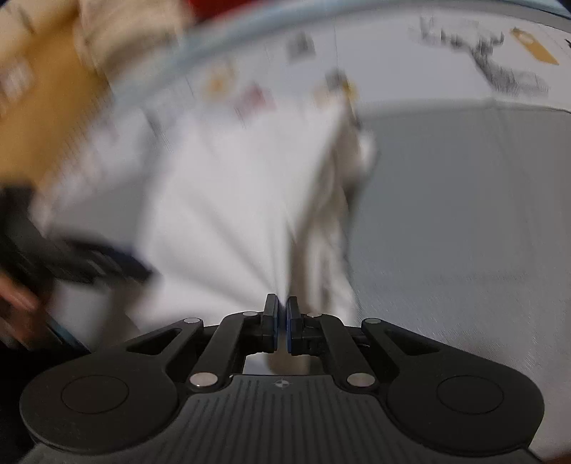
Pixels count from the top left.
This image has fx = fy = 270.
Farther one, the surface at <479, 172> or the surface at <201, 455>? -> the surface at <479, 172>
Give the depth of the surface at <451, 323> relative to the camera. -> 15.9 centimeters
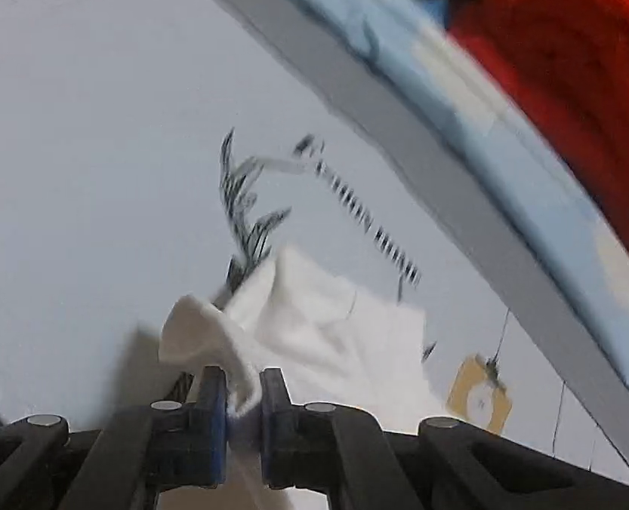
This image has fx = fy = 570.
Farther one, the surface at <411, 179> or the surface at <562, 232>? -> the surface at <562, 232>
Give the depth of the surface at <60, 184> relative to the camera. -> 25.1 centimeters
